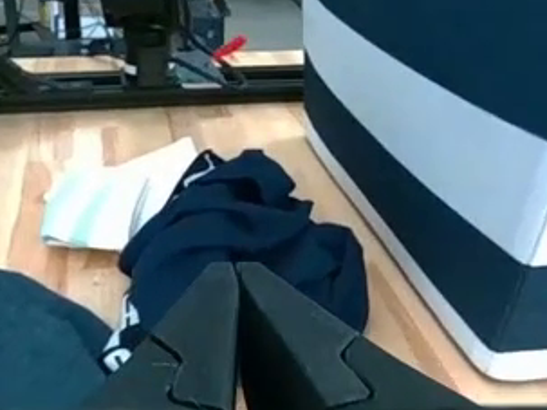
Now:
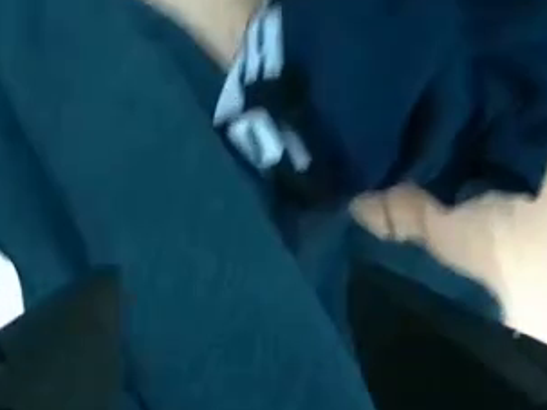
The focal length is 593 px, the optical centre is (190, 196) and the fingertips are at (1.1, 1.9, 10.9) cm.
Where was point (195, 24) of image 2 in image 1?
[96, 309]
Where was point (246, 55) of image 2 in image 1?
[121, 317]
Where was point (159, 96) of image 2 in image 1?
[60, 346]
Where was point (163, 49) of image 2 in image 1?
[67, 321]
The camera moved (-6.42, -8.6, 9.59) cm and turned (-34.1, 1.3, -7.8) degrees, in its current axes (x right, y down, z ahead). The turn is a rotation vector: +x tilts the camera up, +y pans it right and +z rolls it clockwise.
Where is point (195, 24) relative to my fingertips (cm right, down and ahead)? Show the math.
In image 1: (96, 309)
Lens distortion: small
Without the rotation = (96, 309) rotated by (34.1, -1.3, 7.8) degrees = (84, -76)
Disparity in x = 84 - 195 = -111 px
Pixels from centre = 84 - 190 = -106 px
Depth = (focal length * move right - pixels from centre * move ahead) / disparity = (593 * (-6.42) - (-106) * 9.59) / (-111) = (-3807.06 - (-1016.54)) / (-111) = -2790.52 / (-111) = 25.1 cm
Right of the camera = (x - centre x) * depth / focal length = (195 - 190) * 25.1 / 593 = 0.2 cm
Down from the camera = (y - centre y) * depth / focal length = (24 - 196) * 25.1 / 593 = -7.3 cm
Offset = (right, down, depth) - fingertips = (0.2, -7.3, 25.1) - (1.1, 1.9, 10.9) = (-0.9, -9.2, 14.2) cm
If I closed now, would that point be between the fingertips? no
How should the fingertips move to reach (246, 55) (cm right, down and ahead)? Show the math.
In image 1: (121, 317)
Lens distortion: small
Without the rotation = (121, 317) rotated by (34.1, -1.3, 7.8) degrees = (111, -62)
Disparity in x = 111 - 246 = -135 px
Pixels from centre = 111 - 190 = -79 px
Depth = (focal length * move right - pixels from centre * move ahead) / disparity = (593 * (-6.42) - (-79) * 9.59) / (-135) = (-3807.06 - (-757.61)) / (-135) = -3049.45 / (-135) = 22.6 cm
Right of the camera = (x - centre x) * depth / focal length = (246 - 190) * 22.6 / 593 = 2.1 cm
Down from the camera = (y - centre y) * depth / focal length = (55 - 196) * 22.6 / 593 = -5.4 cm
Offset = (right, down, depth) - fingertips = (2.1, -5.4, 22.6) - (1.1, 1.9, 10.9) = (1.0, -7.3, 11.7) cm
If I closed now, would that point be between the fingertips? no
